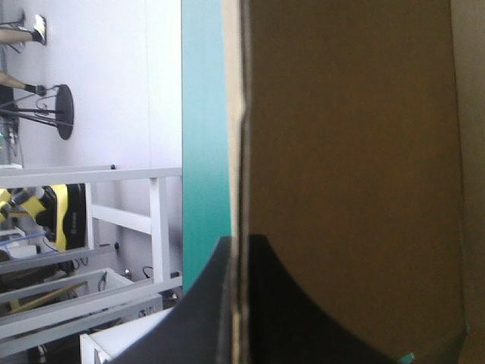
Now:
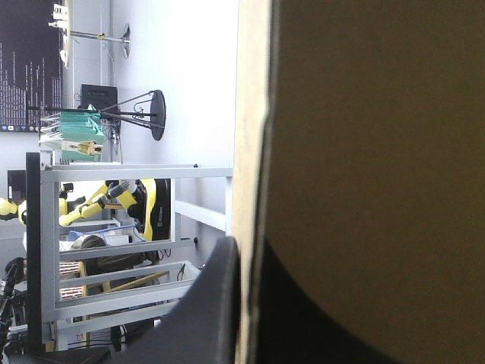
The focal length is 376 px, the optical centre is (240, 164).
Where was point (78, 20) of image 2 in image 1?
out of view
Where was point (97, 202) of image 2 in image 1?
[0, 211]
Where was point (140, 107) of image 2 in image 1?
[43, 103]
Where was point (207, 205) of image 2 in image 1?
[128, 209]
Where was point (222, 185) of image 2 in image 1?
[144, 188]
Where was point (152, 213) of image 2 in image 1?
[64, 220]
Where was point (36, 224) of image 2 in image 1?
out of view
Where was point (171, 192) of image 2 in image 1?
[86, 197]
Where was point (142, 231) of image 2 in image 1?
[53, 240]
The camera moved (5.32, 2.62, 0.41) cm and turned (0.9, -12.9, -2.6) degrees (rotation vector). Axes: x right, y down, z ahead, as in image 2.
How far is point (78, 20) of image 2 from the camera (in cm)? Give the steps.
Match in image 1: out of view, so can't triangulate
Depth ≈ 438.5 cm
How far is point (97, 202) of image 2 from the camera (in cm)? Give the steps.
Match in image 1: (0, 211)
Lens distortion: small
Without the rotation = (0, 211) rotated by (-0.9, 12.9, 2.6) degrees = (104, 204)
Shift in x = 104 - 97 = 7 px, too small to triangulate
Depth ≈ 347.3 cm
